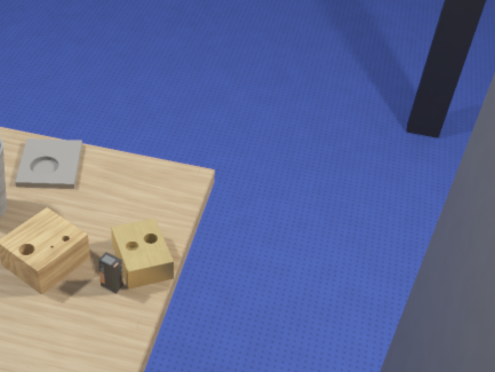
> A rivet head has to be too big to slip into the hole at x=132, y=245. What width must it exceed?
About 17 millimetres.
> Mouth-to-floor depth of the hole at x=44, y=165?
About 7 millimetres.
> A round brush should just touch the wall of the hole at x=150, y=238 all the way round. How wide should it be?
About 19 millimetres.
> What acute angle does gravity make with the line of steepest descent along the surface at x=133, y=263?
About 89°.
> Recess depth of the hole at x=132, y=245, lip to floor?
About 9 millimetres.
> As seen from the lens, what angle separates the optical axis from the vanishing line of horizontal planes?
About 41°.
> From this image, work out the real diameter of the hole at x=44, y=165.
About 42 millimetres.
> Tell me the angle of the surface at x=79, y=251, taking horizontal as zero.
About 90°.
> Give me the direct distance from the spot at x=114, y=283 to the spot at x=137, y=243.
About 65 millimetres.
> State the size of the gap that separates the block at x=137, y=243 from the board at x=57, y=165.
About 126 millimetres.
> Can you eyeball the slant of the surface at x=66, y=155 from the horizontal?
About 0°.
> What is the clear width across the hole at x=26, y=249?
About 20 millimetres.
